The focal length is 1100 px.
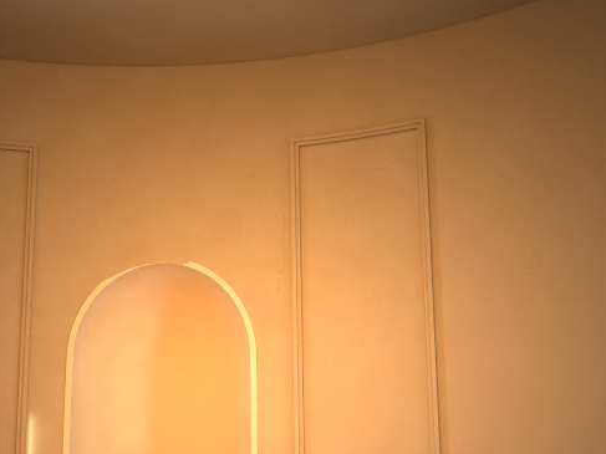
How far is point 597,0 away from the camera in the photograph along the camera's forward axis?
5393 mm

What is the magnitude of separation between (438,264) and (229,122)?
1.39 m

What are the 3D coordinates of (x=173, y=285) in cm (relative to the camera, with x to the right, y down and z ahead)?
(-69, 31, 585)

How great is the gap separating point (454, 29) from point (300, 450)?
7.41 ft

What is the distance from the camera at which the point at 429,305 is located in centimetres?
532

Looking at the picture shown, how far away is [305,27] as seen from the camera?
5.77 meters

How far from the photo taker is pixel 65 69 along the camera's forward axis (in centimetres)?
602

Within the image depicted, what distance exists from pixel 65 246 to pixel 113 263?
0.87ft

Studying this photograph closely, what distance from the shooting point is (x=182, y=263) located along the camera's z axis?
5.69 metres

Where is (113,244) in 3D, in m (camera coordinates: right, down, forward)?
(-0.98, 0.09, 5.70)

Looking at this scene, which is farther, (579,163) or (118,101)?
(118,101)

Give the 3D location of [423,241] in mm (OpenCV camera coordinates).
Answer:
(586, 77, 5445)

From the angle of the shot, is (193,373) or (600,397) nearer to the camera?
(600,397)

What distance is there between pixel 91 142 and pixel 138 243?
619mm

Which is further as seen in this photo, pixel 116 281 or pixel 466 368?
pixel 116 281

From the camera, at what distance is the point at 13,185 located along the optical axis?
5724 millimetres

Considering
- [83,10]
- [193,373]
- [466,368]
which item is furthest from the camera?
[193,373]

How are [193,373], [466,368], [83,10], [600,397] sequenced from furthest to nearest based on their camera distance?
[193,373] → [83,10] → [466,368] → [600,397]

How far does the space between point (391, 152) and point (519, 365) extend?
51.3 inches

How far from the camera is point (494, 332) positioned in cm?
516

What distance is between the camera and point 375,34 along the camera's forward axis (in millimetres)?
5846

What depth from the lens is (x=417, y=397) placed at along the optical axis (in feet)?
17.1

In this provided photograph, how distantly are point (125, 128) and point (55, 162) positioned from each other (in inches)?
16.3
